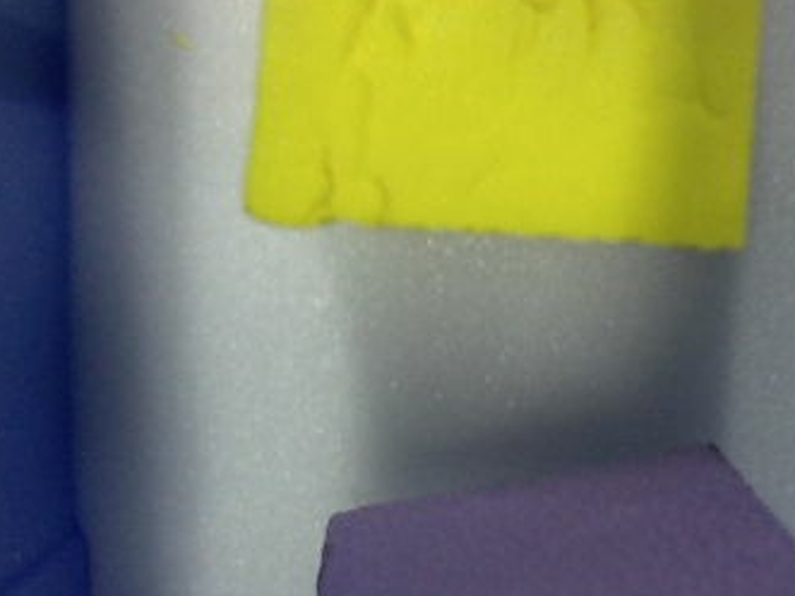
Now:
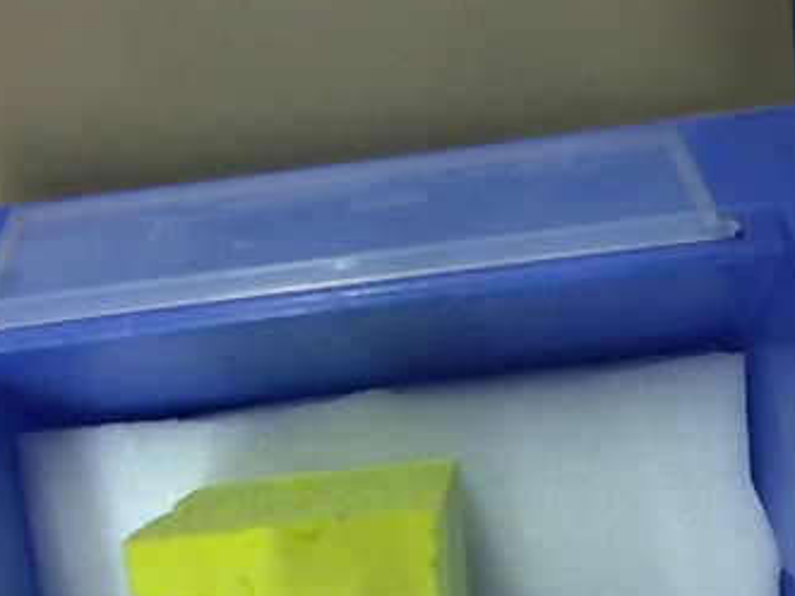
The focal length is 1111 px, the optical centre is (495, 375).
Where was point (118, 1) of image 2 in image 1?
out of view
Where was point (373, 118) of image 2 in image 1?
out of view
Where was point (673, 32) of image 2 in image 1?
out of view
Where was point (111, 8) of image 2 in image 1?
out of view
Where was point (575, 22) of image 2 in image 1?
out of view
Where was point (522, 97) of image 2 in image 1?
out of view
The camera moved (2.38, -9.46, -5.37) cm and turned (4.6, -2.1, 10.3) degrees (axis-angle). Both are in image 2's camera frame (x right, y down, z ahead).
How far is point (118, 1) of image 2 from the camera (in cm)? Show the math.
Same point in image 1: out of view, so can't triangulate
Depth by eye ≈ 27.8 cm
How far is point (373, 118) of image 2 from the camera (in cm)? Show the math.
Same point in image 1: out of view, so can't triangulate
Depth by eye ≈ 27.7 cm
